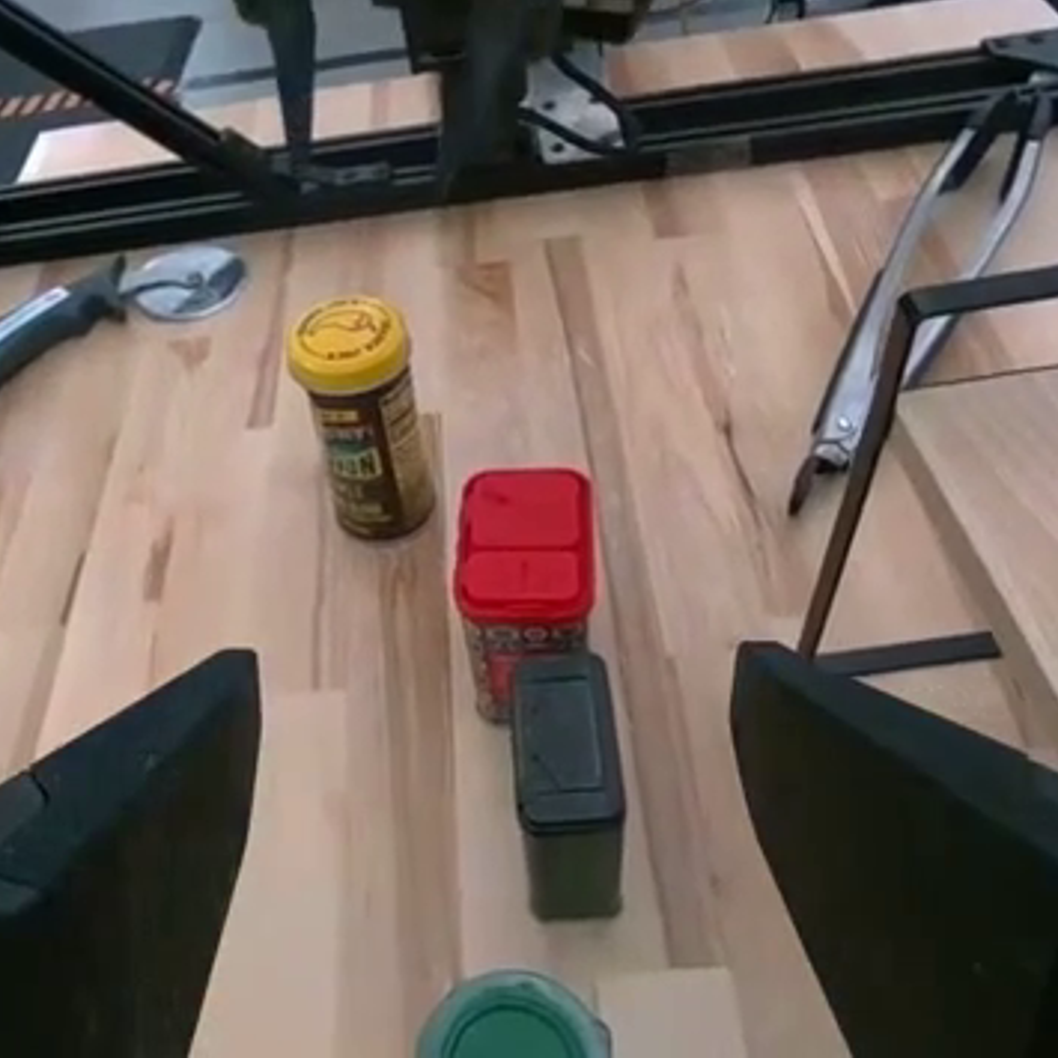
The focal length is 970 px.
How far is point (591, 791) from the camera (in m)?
0.281
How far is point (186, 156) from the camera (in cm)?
61.8
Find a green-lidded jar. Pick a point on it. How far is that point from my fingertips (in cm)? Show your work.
Where the fingertips would meet: pixel (507, 688), depth ~ 10.9 cm
Green-lidded jar: pixel (502, 1008), depth ~ 22.5 cm
Ahead = object depth - fingertip depth = 22.5 - 10.9 = 11.6 cm
Right of the fingertips ~ 1.0 cm
Down from the fingertips ~ 9.4 cm
Total distance = sqrt(ahead**2 + right**2 + down**2) = sqrt(11.6**2 + 1.0**2 + 9.4**2) = 15.0 cm
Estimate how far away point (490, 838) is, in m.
0.361
